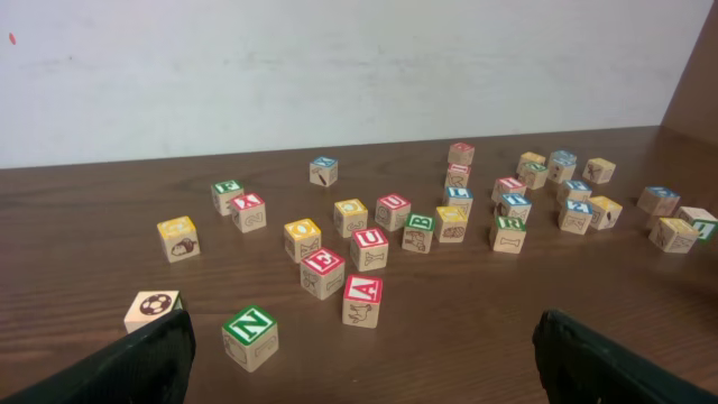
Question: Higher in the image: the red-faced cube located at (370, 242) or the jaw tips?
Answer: the red-faced cube located at (370, 242)

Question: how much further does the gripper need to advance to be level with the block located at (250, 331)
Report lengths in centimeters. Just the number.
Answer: 12.2

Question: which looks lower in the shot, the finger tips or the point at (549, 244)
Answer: the finger tips

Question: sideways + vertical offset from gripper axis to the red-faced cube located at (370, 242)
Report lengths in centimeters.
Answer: right: 0.9, down: 12.2

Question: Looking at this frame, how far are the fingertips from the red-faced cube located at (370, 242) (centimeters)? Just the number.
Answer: 26.4

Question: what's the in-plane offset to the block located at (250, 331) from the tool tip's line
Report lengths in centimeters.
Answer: left: 7.9, down: 12.5

